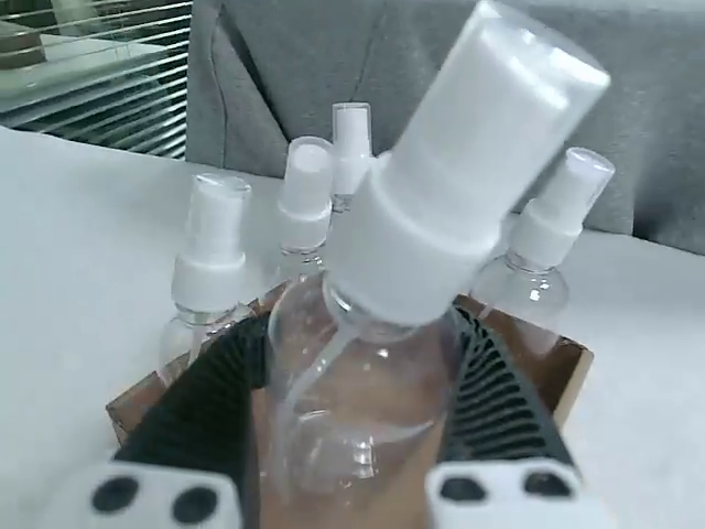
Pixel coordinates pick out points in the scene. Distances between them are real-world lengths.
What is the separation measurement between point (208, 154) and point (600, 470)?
45.9 centimetres

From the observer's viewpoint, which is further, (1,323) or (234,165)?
(234,165)

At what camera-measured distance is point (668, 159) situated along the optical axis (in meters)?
0.376

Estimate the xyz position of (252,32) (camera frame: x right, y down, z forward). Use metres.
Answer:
(-0.099, -0.205, 0.441)

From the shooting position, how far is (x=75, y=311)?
38.2 centimetres

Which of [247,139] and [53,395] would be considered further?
[247,139]

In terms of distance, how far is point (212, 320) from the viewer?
17.4 centimetres

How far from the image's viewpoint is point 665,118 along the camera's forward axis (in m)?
0.356

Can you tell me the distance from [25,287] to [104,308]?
81 mm

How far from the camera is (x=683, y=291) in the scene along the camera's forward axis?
41.3cm

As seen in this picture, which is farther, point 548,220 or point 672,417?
point 672,417

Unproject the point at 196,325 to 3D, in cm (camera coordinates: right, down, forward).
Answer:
(-5.9, 2.1, 17.4)

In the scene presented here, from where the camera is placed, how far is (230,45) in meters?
0.449

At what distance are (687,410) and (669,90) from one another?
215 millimetres

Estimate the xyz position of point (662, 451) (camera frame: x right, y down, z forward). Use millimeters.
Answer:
(166, 104, 277)

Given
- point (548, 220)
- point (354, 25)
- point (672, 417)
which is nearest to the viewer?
point (548, 220)

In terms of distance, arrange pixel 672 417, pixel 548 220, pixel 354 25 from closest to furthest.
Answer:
pixel 548 220
pixel 672 417
pixel 354 25

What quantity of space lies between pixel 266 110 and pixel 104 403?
305 millimetres

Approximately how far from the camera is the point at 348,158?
245mm

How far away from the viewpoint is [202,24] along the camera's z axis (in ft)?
1.445

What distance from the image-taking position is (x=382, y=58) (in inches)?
16.26

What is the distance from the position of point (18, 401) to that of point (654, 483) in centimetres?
36.5

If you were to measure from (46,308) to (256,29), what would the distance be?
289 millimetres
